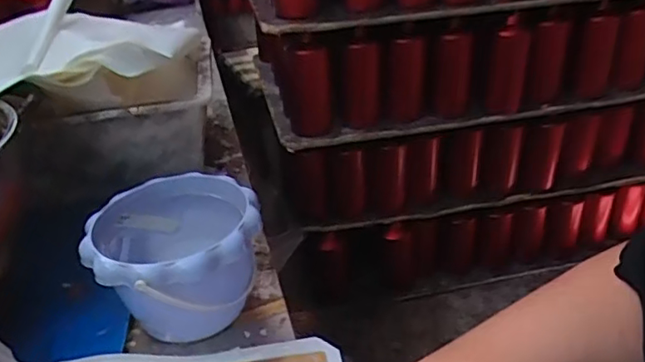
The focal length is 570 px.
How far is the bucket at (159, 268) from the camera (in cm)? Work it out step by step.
Opposite edges: (79, 258), (254, 258)
True size: about 16.8 cm
Size in pixels = 254 - 79 = 175 px
Distance = focal length * true size / size in pixels = 570 * 16.8 / 175 = 54.7 cm
